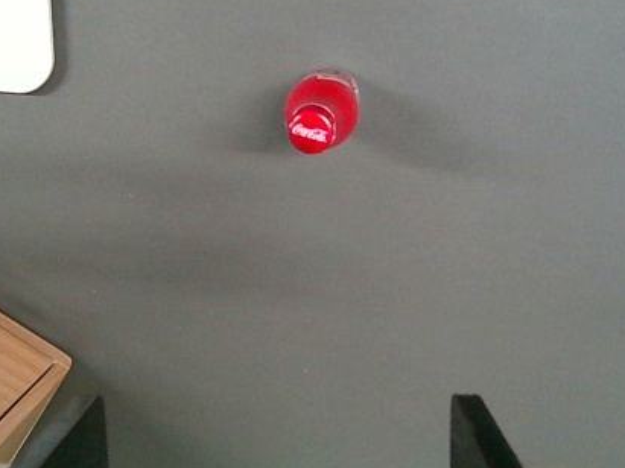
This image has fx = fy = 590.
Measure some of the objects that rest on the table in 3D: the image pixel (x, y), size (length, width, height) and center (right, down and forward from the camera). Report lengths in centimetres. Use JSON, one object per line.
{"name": "red coca-cola bottle", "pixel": [321, 111], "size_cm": [4.2, 4.1, 18.6], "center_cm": [1.1, -9.7, 41.6]}

